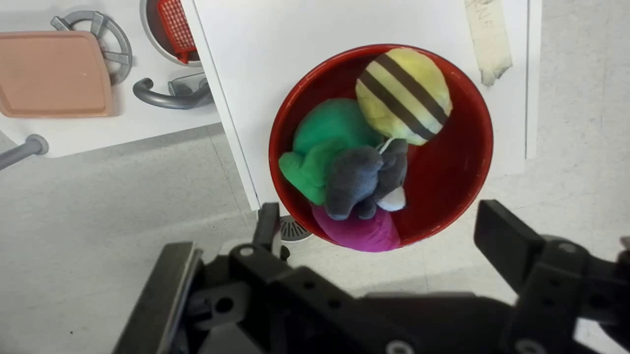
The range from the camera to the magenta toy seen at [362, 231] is 248 mm.
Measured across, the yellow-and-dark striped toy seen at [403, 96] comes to 49 mm.
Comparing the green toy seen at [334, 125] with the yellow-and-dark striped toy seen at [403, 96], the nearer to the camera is the yellow-and-dark striped toy.
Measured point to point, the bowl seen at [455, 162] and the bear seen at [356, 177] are 108 mm apart.
